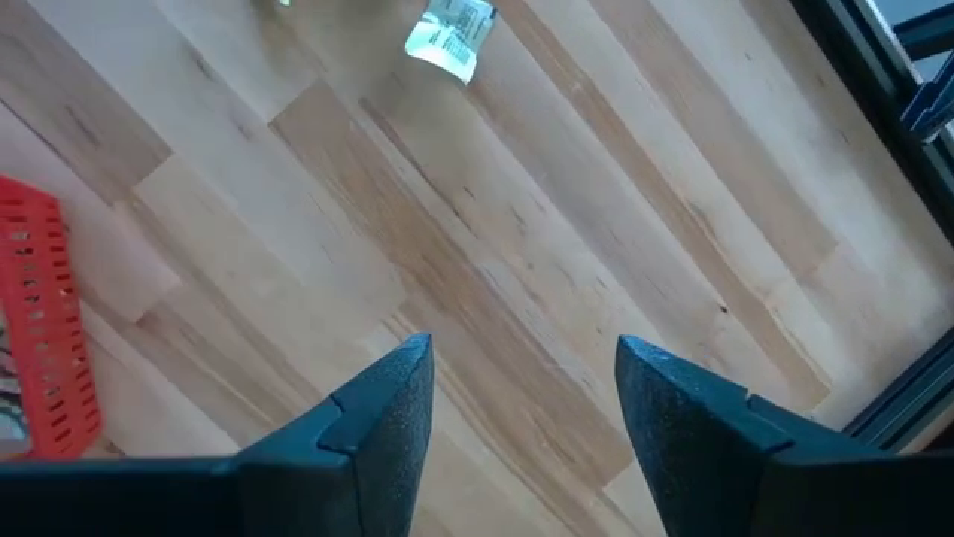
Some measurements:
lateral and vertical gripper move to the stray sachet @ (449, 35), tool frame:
left by 2.9 cm, up by 8.2 cm
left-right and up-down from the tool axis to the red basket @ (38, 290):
left by 21.2 cm, down by 2.8 cm
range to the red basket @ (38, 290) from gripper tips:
23.7 cm
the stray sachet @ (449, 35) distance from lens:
25.0 cm
